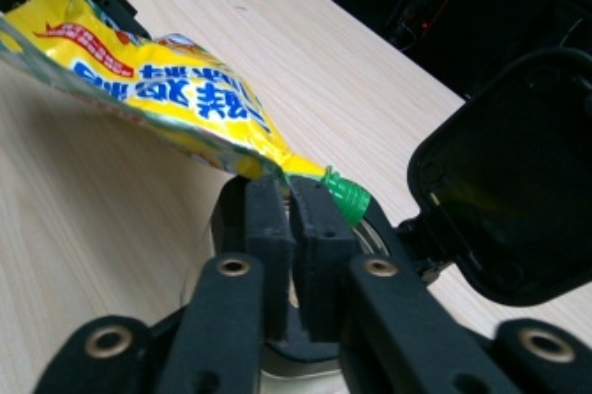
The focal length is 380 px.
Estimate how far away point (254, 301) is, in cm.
6.1
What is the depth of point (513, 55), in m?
1.536
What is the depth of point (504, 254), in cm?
13.0
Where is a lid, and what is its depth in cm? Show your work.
Location: (515, 169)
Edges: (516, 64), (516, 305)
Apparent size = 305 - 64 = 241 px
Actual size: about 8.3 cm
Distance from the camera = focal length * actual size / apparent size = 380 * 8.3 / 241 = 13.1 cm
